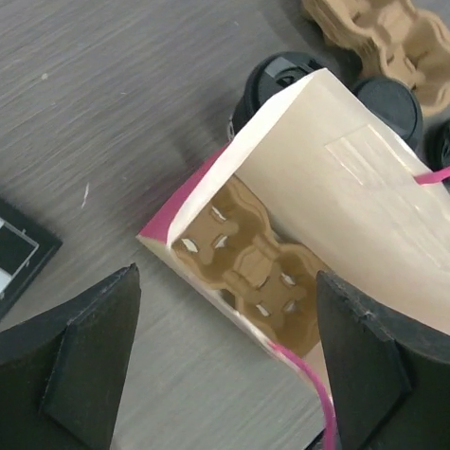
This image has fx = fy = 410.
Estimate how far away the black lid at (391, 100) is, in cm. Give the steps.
Actual size ≈ 7.4 cm
Endpoints: (366, 78), (422, 128)
Size in the image = √((422 - 366)² + (128 - 78)²) = 75 px
Depth = focal length × actual size / size in the image = 410 × 7.4 / 75 = 40.5 cm
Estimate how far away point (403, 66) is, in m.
0.49
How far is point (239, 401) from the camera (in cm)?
45.0
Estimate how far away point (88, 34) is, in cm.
41.5
